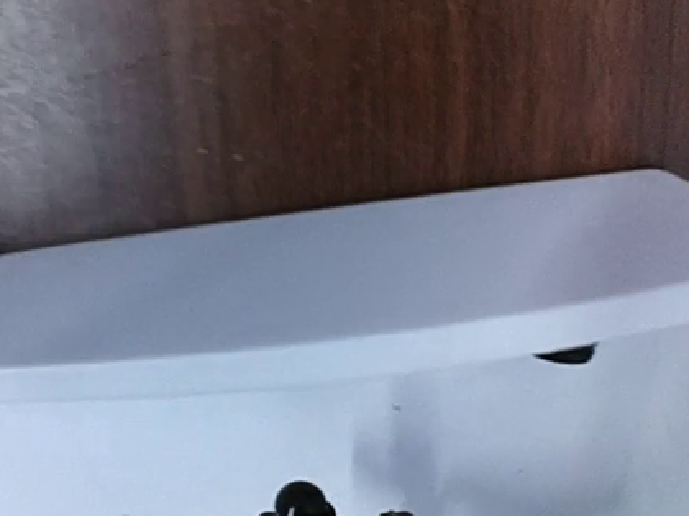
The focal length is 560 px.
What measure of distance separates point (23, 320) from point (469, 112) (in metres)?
0.075

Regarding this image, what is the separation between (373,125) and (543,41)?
32mm

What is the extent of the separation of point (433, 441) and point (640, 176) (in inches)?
2.64

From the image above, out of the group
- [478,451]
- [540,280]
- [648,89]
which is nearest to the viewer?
[540,280]

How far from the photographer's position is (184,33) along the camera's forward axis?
80 millimetres

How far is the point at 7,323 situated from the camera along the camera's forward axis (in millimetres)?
68

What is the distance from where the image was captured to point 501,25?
8.1cm

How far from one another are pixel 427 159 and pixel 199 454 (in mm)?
78

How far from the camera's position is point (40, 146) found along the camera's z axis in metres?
0.087

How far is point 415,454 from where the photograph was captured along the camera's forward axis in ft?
0.374

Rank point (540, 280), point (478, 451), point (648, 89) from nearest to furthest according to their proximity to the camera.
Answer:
point (540, 280) < point (648, 89) < point (478, 451)

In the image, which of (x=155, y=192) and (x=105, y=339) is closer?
(x=105, y=339)

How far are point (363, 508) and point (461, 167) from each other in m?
0.081

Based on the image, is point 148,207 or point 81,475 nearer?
point 148,207

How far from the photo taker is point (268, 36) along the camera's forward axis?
81mm

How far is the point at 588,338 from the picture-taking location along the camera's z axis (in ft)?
0.184

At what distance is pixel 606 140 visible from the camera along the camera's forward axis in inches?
3.50

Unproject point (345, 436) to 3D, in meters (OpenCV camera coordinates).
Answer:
(0.000, 0.037, 0.111)

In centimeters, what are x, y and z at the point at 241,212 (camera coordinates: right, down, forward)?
(-1.8, -0.8, 9.4)

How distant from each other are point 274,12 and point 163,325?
5.0cm

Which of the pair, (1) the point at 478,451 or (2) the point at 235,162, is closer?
(2) the point at 235,162

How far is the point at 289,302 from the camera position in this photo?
0.214 feet

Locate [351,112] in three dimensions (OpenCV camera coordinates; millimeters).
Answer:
(1, -23, 87)
